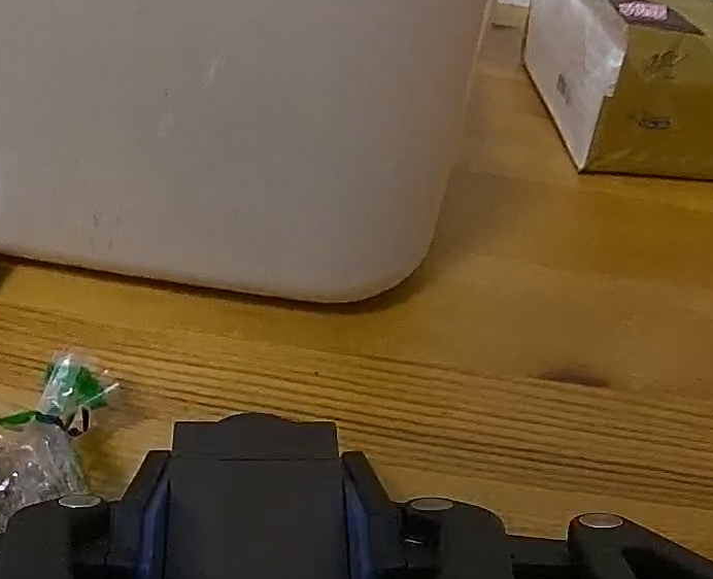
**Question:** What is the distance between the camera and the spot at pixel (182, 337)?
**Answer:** 0.213 m

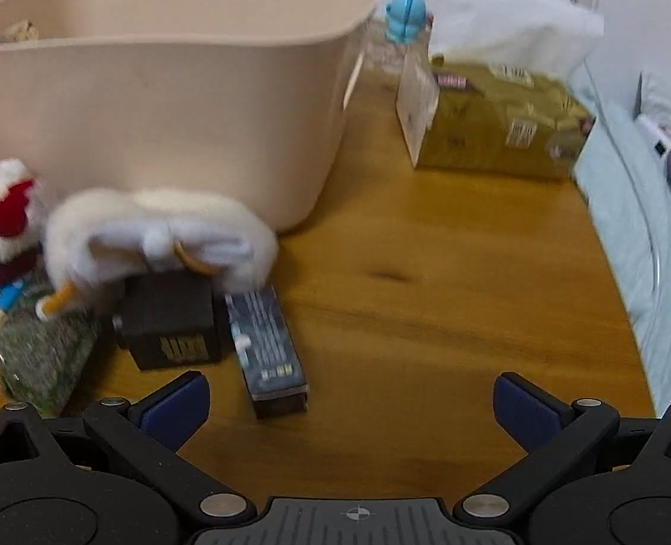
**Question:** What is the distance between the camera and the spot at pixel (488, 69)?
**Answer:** 0.284 m

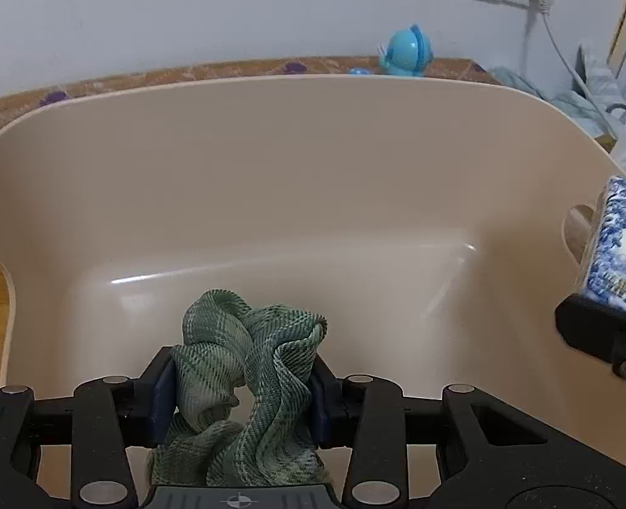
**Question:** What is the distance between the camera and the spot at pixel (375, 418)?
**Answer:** 0.088 m

